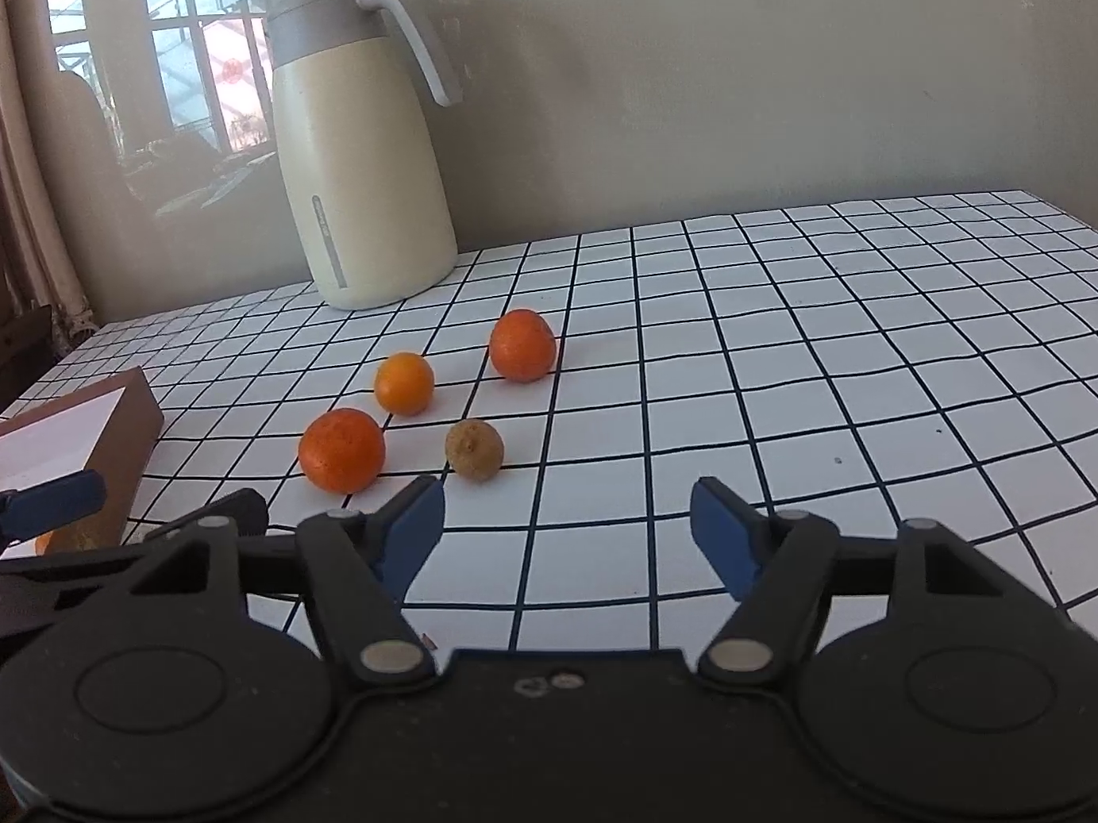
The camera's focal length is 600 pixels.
Check whether the width of the small brown fruit at pixel <475, 448> is under 40 mm.
(A) Yes
(B) No
A
Which of these is closer to the viewer: the brown box at pixel <67, 435> or the small brown fruit at pixel <475, 448>?
(A) the small brown fruit
(B) the brown box
A
